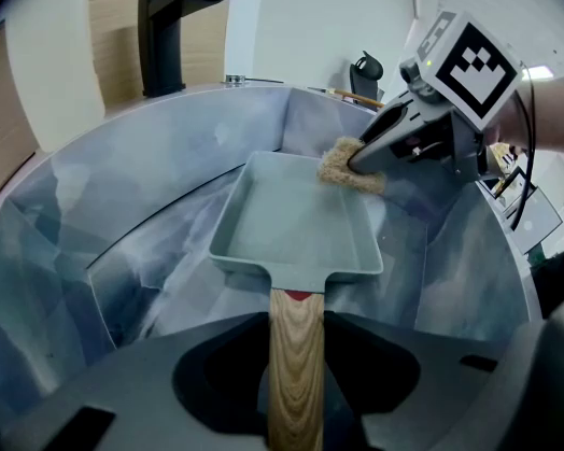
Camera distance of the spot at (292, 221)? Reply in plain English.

The scene depth at the spot at (292, 221) is 211 mm.

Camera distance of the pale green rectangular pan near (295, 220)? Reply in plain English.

The scene depth at the pale green rectangular pan near (295, 220) is 212 mm.

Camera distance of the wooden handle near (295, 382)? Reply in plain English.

The scene depth at the wooden handle near (295, 382) is 67 mm.

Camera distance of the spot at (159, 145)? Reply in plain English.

The scene depth at the spot at (159, 145) is 155 mm.

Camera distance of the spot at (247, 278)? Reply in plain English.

The scene depth at the spot at (247, 278) is 157 mm.

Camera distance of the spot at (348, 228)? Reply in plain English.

The scene depth at the spot at (348, 228) is 208 mm.

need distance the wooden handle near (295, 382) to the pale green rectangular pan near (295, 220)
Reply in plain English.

The wooden handle near (295, 382) and the pale green rectangular pan near (295, 220) sit about 173 mm from each other.

